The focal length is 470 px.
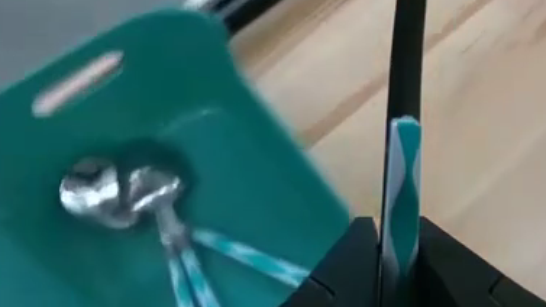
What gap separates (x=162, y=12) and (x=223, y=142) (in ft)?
0.268

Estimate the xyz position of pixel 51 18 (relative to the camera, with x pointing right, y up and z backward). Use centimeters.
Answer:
(-63.1, 39.2, -148.3)

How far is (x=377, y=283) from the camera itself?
71mm

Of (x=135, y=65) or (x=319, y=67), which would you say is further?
(x=319, y=67)

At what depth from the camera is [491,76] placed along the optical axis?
0.281 metres

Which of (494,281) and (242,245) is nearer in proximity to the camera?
(494,281)

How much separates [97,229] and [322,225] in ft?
0.410

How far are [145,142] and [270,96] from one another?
3.08 inches

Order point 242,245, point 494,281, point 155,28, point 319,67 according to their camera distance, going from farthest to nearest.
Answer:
point 319,67
point 242,245
point 155,28
point 494,281

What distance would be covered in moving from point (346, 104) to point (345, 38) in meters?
0.049

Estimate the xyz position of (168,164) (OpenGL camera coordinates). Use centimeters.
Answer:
(-5.8, -0.6, -28.3)

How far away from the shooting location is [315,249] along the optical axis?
253 millimetres

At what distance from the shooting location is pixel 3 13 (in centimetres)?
151.9

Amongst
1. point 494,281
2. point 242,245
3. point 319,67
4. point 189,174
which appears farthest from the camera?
point 319,67

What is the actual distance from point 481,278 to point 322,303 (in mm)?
26

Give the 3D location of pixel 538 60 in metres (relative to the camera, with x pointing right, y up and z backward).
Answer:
(0.170, 0.061, -0.280)

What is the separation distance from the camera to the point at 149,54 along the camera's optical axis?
0.828 feet

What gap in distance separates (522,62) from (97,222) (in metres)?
0.272

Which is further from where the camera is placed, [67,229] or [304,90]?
[304,90]

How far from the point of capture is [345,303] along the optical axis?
0.210 feet

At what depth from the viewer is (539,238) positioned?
0.240 m

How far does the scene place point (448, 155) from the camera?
0.267 meters

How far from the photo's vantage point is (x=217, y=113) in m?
0.287
